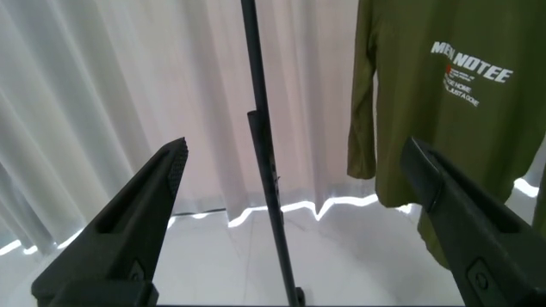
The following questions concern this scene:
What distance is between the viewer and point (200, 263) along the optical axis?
3.730 ft

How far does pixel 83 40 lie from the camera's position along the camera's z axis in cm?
100.3

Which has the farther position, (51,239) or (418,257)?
(51,239)

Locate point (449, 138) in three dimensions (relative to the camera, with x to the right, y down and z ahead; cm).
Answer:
(29.3, -2.4, 47.3)

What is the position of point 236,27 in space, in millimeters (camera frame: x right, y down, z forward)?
(-139, -459, 1031)

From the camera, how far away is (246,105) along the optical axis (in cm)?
116.2

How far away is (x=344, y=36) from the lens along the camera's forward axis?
3.404 ft

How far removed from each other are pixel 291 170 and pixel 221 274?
52.8 centimetres

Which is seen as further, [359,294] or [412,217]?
[412,217]

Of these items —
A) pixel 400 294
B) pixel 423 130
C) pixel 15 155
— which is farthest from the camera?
pixel 15 155

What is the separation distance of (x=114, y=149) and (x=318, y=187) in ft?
2.98

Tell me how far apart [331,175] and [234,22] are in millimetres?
774

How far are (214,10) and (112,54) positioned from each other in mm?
426

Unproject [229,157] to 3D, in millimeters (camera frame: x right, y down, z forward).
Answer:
(-201, 21, 1257)

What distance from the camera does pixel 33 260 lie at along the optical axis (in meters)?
1.23

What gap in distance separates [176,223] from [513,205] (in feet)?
5.01

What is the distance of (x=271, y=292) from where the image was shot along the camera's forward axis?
995 mm

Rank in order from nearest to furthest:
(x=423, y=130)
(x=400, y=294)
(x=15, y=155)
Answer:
1. (x=423, y=130)
2. (x=400, y=294)
3. (x=15, y=155)

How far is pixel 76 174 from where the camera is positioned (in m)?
1.21

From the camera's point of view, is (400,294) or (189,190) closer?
(400,294)

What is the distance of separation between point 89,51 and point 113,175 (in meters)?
0.52

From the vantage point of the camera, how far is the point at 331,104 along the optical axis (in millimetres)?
1163

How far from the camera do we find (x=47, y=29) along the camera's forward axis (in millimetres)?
983
